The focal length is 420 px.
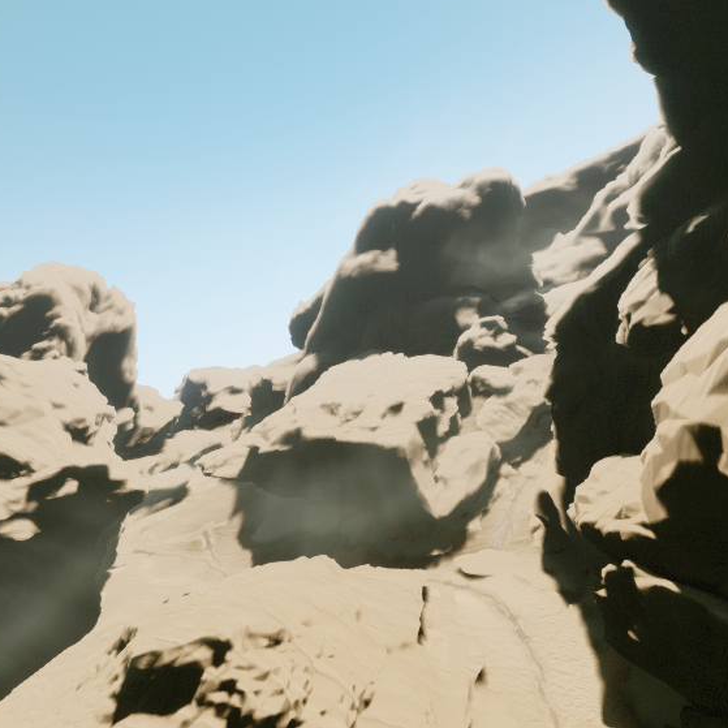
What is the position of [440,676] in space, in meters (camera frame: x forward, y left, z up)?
(22.68, -4.36, -17.52)

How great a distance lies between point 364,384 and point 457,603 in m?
32.2

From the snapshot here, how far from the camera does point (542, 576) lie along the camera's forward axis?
30.1 metres

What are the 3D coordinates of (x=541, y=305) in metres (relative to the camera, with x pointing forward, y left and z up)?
(73.55, -31.79, 10.32)

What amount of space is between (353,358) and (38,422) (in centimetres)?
4178

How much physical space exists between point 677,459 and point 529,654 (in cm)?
1797

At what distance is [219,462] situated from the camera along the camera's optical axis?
2146 inches

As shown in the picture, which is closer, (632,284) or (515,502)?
(632,284)

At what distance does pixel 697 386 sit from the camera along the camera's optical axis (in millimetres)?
13523

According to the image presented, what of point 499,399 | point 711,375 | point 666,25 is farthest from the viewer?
point 499,399

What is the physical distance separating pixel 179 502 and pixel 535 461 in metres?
66.1

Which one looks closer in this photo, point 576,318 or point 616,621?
point 616,621

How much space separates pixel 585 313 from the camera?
82.1 ft

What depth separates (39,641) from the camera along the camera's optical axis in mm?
38341

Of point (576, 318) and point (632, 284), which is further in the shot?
point (576, 318)

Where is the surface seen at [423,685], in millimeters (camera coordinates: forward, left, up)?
(21120, -3171, -16772)

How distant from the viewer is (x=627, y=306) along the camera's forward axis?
20.0 m

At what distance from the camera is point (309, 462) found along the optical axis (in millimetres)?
50285

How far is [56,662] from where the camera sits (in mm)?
25661

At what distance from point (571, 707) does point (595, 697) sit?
139 cm

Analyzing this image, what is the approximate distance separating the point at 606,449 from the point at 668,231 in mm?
12247

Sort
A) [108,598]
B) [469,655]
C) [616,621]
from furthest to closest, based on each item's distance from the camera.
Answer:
1. [108,598]
2. [469,655]
3. [616,621]

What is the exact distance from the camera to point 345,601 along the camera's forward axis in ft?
77.8
